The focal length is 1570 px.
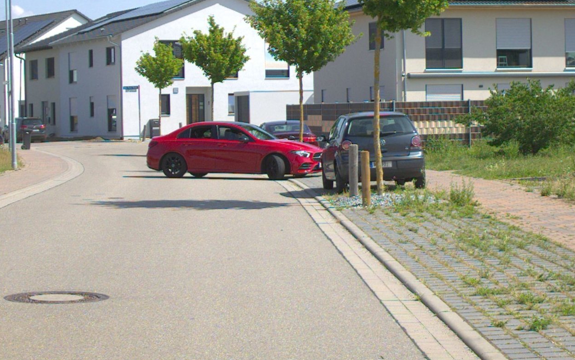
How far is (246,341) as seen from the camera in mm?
10792

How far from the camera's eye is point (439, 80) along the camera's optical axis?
65.0 meters

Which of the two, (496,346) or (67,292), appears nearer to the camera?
(496,346)

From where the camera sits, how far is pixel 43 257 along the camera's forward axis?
16.6 meters

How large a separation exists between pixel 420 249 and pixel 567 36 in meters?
51.2

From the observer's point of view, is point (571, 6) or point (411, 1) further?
point (571, 6)

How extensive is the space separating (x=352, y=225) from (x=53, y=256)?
5.94 metres

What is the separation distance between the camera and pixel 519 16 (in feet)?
217

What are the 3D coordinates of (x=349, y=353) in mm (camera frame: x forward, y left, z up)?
(10157, -399, -1108)

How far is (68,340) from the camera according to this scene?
1065 centimetres

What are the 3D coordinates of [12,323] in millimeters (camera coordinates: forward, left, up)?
(11557, 2018, -1046)

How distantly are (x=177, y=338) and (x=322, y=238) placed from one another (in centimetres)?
862

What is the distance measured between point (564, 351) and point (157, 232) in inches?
420

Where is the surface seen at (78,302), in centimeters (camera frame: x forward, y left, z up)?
(1273, 169, -98)

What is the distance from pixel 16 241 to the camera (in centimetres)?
1847

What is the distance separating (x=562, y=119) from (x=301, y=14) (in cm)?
791

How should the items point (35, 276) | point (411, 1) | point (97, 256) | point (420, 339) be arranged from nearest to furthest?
point (420, 339) → point (35, 276) → point (97, 256) → point (411, 1)

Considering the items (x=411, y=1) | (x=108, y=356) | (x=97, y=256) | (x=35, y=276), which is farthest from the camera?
(x=411, y=1)

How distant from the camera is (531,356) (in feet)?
32.2

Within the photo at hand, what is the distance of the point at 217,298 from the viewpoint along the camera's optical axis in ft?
43.2

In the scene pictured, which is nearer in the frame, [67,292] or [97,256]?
[67,292]

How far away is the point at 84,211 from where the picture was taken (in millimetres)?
23799

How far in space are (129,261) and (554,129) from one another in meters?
28.2
